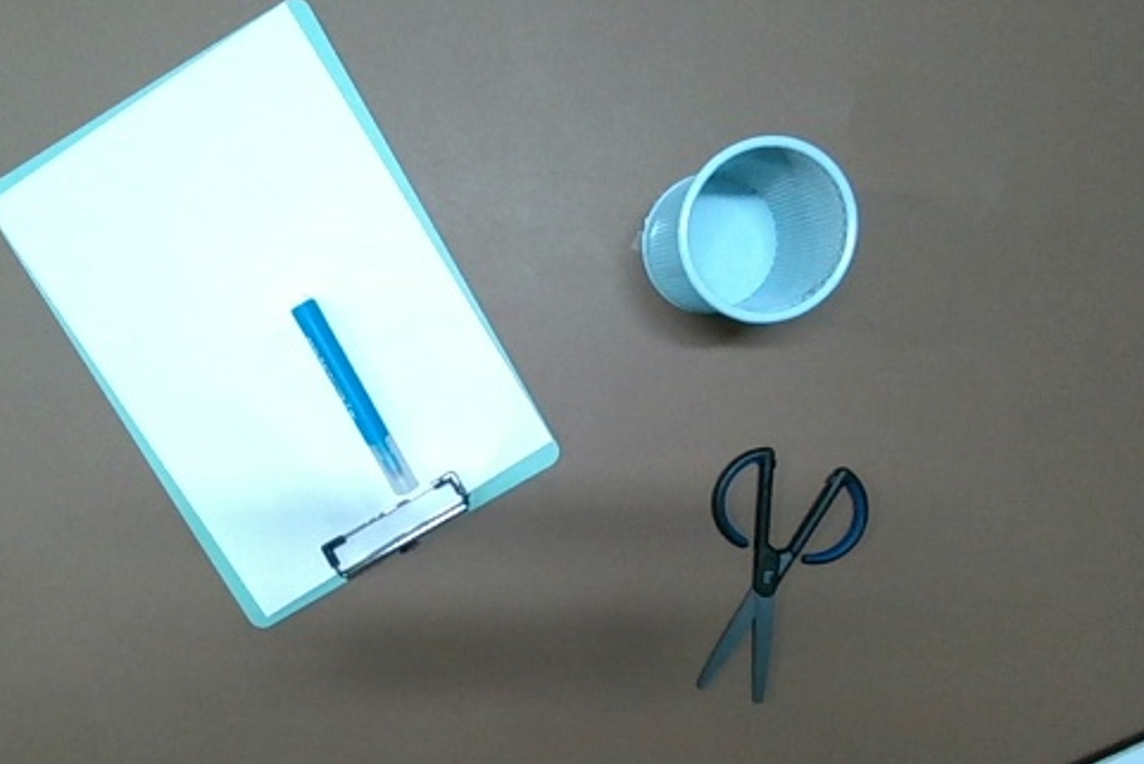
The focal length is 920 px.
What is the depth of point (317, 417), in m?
0.562
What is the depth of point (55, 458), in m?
0.565
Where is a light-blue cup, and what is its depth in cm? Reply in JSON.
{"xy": [748, 239], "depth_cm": 54.2}
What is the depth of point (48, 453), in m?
0.564
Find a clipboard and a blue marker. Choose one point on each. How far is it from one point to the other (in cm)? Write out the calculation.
Clipboard: at (239, 191), depth: about 54.0 cm
Blue marker: at (308, 315), depth: about 54.0 cm
Gap across the image: about 8.4 cm
Depth gap = 54.0 - 54.0 = 0.0 cm
Distance = sqrt(gap across the image^2 + depth gap^2) = sqrt(8.4^2 + 0.0^2) = 8.4 cm
